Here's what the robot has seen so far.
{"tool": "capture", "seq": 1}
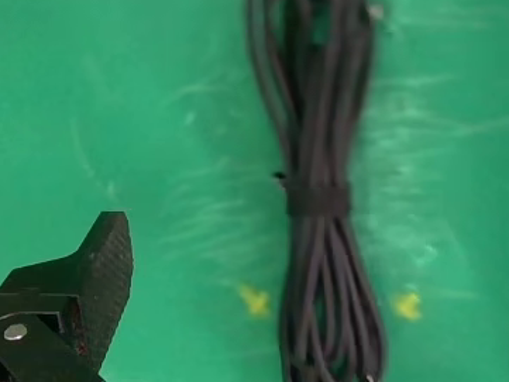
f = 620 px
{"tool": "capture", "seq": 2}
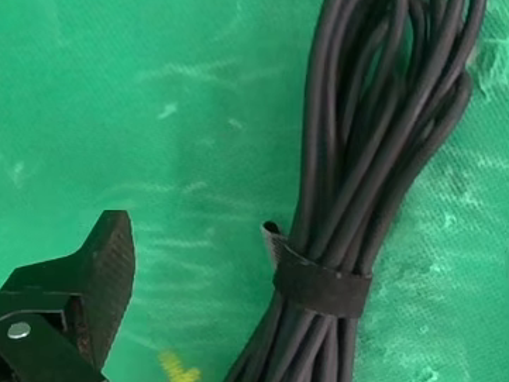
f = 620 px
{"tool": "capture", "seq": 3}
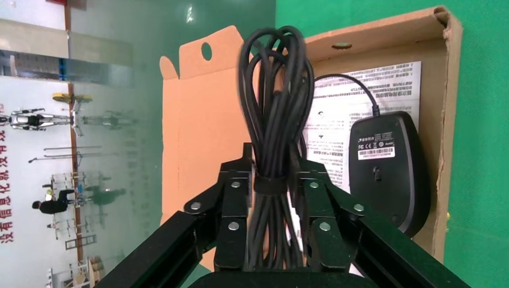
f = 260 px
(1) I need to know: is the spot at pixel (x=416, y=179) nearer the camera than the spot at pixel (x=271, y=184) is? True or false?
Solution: False
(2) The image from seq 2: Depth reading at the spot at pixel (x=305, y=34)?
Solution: 16.7 centimeters
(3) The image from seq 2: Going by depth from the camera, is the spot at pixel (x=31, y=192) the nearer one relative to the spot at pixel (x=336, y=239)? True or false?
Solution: False
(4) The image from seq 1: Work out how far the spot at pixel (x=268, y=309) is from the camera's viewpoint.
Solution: 26.1 centimeters
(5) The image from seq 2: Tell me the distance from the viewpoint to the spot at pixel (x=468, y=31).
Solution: 14.7 centimeters
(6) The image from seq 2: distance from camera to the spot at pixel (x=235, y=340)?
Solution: 18.9 centimeters
